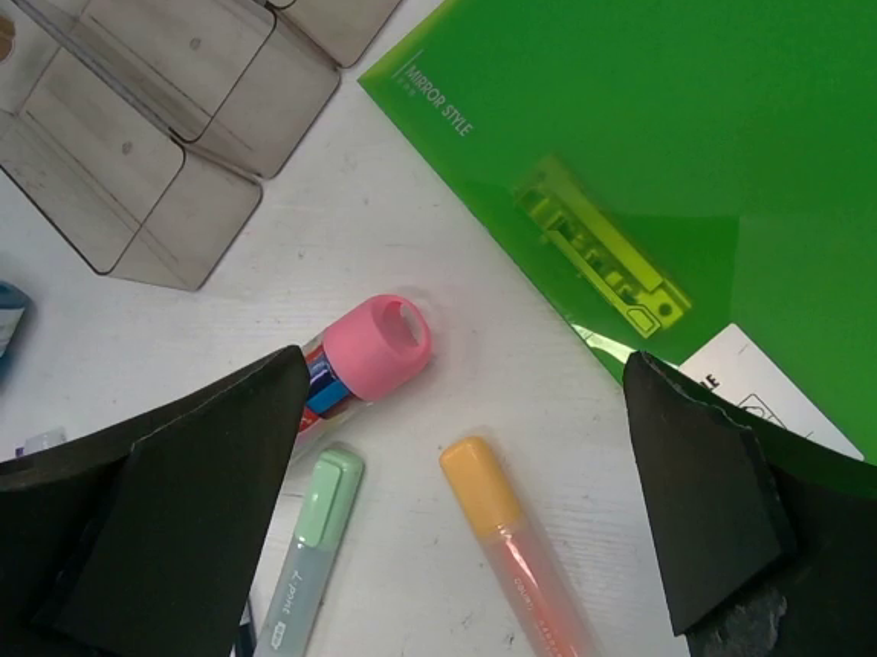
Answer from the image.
If you cut out the pink-capped tube at x=367, y=352 and the orange highlighter at x=512, y=550 and pasted them in a row reversing their left-to-right order, which would be leftmost, the orange highlighter at x=512, y=550 or the pink-capped tube at x=367, y=352? -> the orange highlighter
If you extend the line from the orange highlighter at x=512, y=550 through the pink-capped tube at x=367, y=352 beyond the pink-capped tube at x=367, y=352, does it keep heading right or left horizontally? -> left
